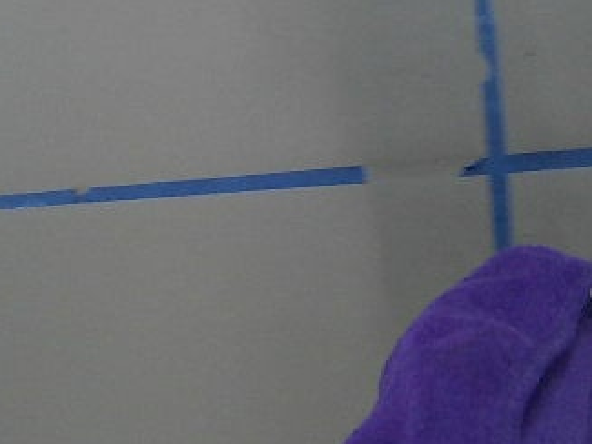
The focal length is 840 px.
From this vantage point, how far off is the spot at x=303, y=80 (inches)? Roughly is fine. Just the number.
19
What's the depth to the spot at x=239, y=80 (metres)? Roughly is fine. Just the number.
0.51
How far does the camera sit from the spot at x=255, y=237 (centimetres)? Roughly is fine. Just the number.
50
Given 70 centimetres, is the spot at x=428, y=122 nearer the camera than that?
Yes.
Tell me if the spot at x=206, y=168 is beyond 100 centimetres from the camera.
No.
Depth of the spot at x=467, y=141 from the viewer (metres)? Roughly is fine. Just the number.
0.46
